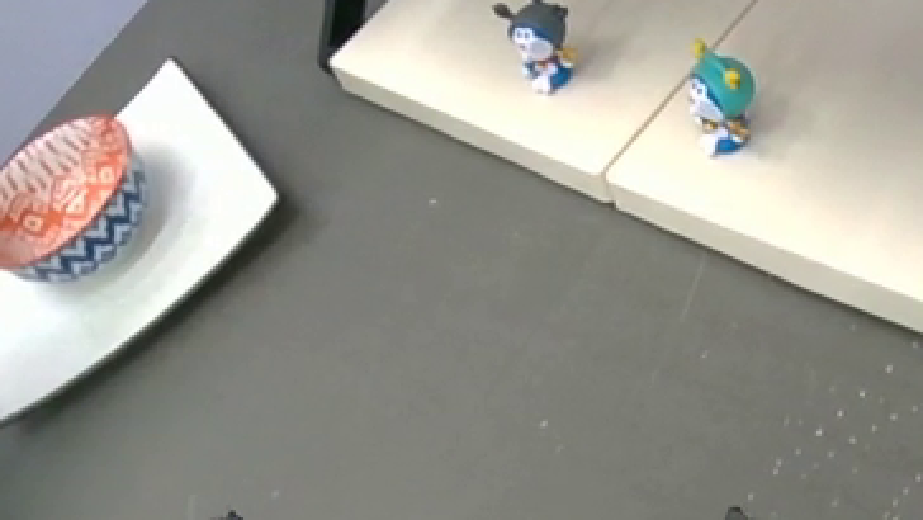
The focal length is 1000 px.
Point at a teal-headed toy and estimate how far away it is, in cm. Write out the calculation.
Pixel: (723, 82)
Endpoints: (721, 57), (721, 153)
Size in the image = 153 - 57 = 96 px
Actual size: about 4.5 cm
Distance = focal length * actual size / size in the image = 1000 * 4.5 / 96 = 46.9 cm
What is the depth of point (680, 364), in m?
0.44
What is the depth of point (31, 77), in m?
0.80
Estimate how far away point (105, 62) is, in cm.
78.5
